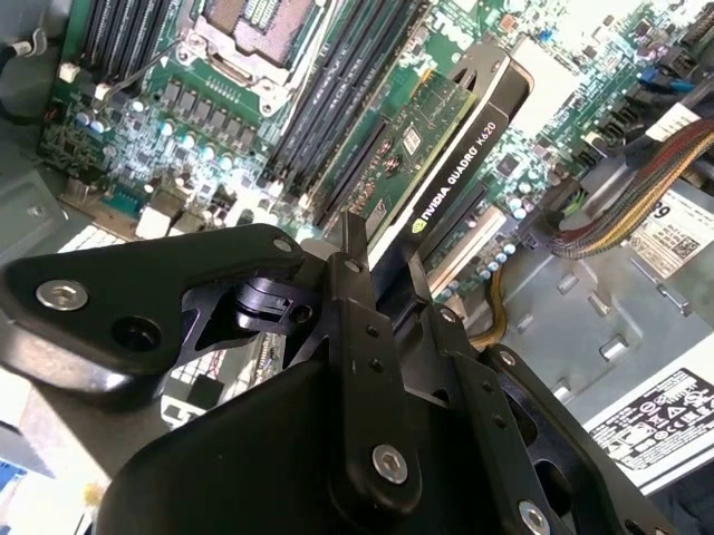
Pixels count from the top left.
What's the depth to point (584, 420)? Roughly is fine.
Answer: 22 cm.
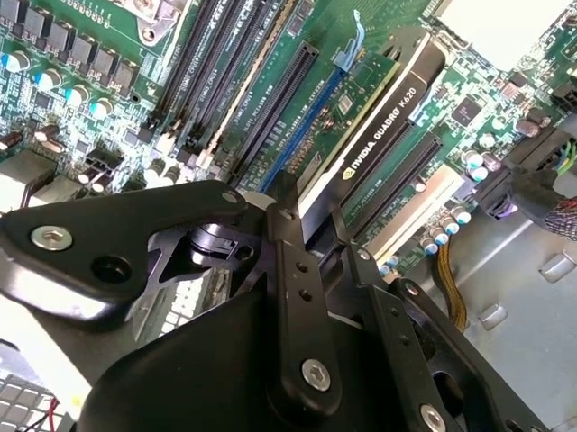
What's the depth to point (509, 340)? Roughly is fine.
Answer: 17 cm.
